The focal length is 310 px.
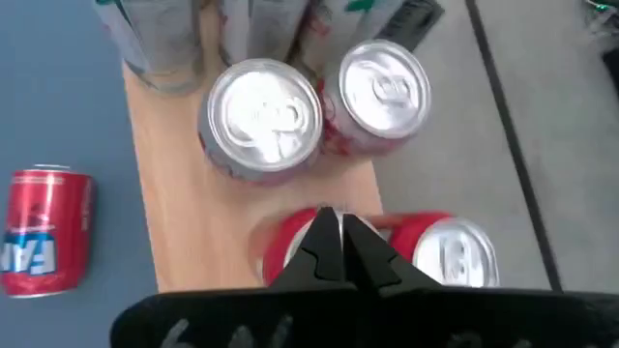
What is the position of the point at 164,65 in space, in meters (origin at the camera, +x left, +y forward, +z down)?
(0.099, 0.208, -0.074)

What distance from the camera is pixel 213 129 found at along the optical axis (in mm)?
154

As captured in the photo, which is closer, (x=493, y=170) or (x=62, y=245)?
(x=62, y=245)

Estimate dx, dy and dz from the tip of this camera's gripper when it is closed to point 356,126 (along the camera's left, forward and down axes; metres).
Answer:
(-0.013, 0.056, -0.045)

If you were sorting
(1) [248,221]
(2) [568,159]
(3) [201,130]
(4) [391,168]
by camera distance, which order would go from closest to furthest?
(3) [201,130] < (1) [248,221] < (4) [391,168] < (2) [568,159]

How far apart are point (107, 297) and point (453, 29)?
187.5 cm

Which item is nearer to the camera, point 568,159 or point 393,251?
point 393,251

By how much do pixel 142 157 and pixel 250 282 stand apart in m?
0.139

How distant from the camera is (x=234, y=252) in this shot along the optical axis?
0.872 feet

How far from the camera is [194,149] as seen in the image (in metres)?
0.267

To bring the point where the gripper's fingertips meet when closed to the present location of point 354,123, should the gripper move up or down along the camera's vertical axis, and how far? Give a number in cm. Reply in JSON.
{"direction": "up", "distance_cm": 4.6}

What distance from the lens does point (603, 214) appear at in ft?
5.512

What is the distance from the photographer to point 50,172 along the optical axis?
1.012 ft

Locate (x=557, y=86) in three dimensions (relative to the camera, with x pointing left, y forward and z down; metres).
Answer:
(-1.396, 1.761, -0.509)

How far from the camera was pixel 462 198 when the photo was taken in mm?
1483

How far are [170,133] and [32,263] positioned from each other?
19.2 centimetres

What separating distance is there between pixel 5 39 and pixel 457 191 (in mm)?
1554

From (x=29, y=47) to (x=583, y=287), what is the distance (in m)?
2.211

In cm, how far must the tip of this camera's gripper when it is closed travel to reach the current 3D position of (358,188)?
18.6

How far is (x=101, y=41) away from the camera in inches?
15.49

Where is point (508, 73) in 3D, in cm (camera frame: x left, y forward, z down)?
(-106.9, 169.1, -55.6)

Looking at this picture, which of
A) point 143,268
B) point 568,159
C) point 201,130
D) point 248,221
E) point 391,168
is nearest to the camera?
point 201,130

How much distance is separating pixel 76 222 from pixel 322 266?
351 millimetres

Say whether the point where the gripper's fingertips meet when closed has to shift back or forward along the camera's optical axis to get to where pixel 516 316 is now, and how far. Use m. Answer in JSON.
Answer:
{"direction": "back", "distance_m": 0.072}

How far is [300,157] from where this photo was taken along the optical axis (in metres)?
0.156

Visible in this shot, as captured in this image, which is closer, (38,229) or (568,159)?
(38,229)

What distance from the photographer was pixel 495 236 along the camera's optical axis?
1493 mm
